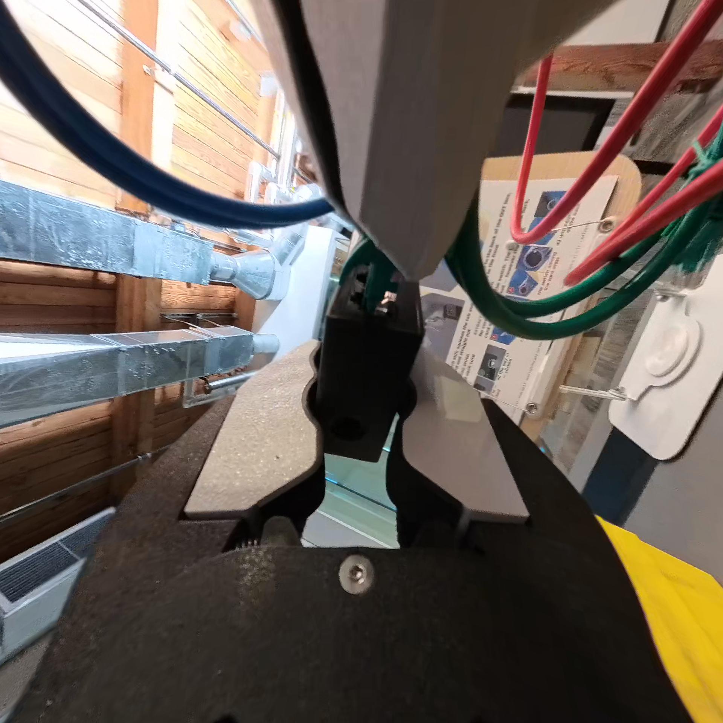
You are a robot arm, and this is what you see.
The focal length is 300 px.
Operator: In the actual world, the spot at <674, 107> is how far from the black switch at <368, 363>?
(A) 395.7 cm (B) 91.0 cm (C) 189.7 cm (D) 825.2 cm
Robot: (A)
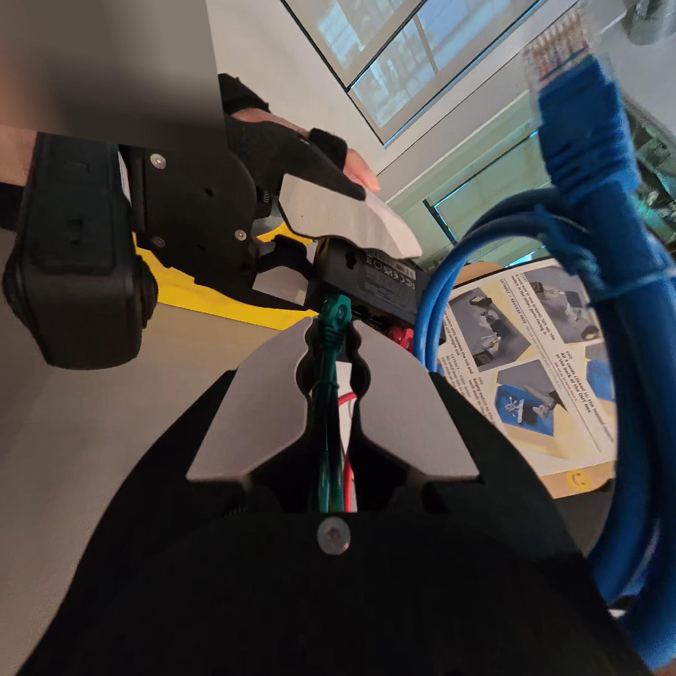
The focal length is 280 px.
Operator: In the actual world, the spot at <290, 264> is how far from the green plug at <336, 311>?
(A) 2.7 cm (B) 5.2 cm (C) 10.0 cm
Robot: (B)
